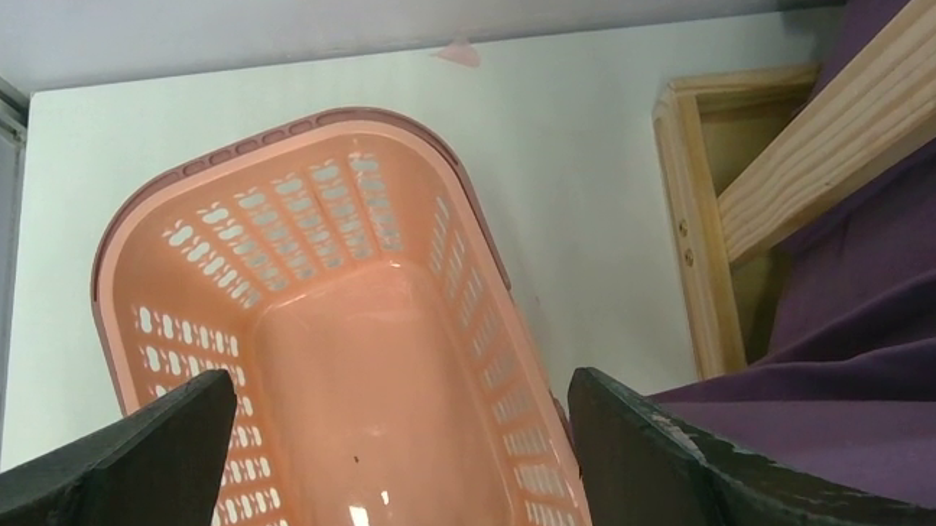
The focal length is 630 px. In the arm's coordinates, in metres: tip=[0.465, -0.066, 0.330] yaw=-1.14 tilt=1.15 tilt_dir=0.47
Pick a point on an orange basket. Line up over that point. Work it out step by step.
Orange basket: at (298, 269)
Going straight down, the gripper lands at: (450, 440)
Offset right in the picture ~ -0.102 m
Offset up in the picture ~ 0.117 m
Picture right, in the arm's axes = (cos(yaw), sin(yaw)) = (cos(-1.14), sin(-1.14)) = (0.418, -0.909)
Picture up, in the arm's axes = (-sin(yaw), cos(yaw)) = (0.909, 0.418)
Move = offset right * picture right + offset up * picture up = -0.102 * (0.418, -0.909) + 0.117 * (0.909, 0.418) = (0.064, 0.142) m
New position = tip + move = (0.465, -0.066) + (0.064, 0.142) = (0.529, 0.076) m
Length of the move = sqrt(0.064**2 + 0.142**2) = 0.156 m
Lined up before the move (within 0.02 m)? 0.156 >= 0.02, so no
